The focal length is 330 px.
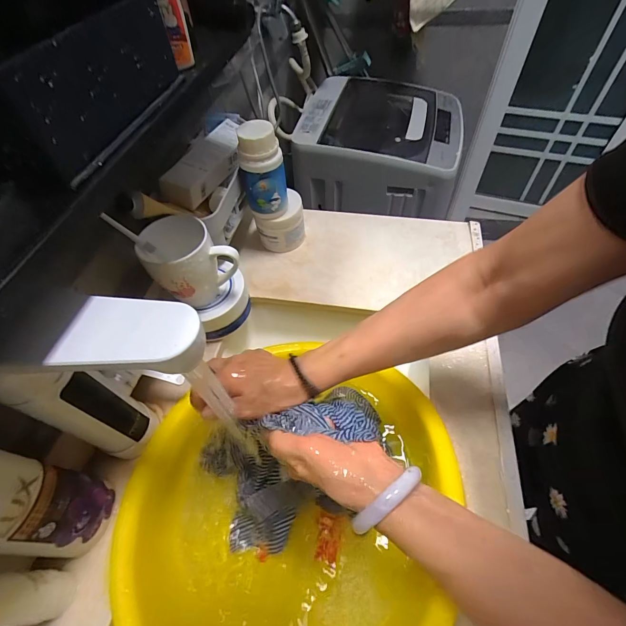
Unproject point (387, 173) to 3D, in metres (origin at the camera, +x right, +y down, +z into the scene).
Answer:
(0.183, -0.343, 0.821)

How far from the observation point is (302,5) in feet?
3.03

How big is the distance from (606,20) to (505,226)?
2.738 feet

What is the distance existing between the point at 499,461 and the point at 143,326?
1.283 feet

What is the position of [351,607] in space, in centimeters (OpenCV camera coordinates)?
(4.0, 30.4, 34.5)

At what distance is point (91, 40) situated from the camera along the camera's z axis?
20.4cm

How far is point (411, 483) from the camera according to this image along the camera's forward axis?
0.848 ft

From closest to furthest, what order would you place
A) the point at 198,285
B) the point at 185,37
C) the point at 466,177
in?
the point at 185,37, the point at 198,285, the point at 466,177

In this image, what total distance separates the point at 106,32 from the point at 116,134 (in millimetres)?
61

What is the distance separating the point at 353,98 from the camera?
3.203 feet

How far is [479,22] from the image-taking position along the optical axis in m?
1.09

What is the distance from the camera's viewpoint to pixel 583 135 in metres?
1.43

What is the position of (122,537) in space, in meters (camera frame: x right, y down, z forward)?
(-0.186, 0.219, 0.326)

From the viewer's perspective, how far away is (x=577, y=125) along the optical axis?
141.8cm

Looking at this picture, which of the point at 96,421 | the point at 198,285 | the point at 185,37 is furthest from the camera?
the point at 198,285

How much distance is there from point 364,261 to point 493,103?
1.12 m

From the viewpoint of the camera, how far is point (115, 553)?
0.32 meters

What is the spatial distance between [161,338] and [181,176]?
32.5 centimetres

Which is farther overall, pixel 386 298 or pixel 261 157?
pixel 386 298

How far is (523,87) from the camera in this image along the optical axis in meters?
1.24

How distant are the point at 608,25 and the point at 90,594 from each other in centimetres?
197.3

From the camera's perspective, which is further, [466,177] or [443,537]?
[466,177]

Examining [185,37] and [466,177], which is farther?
[466,177]
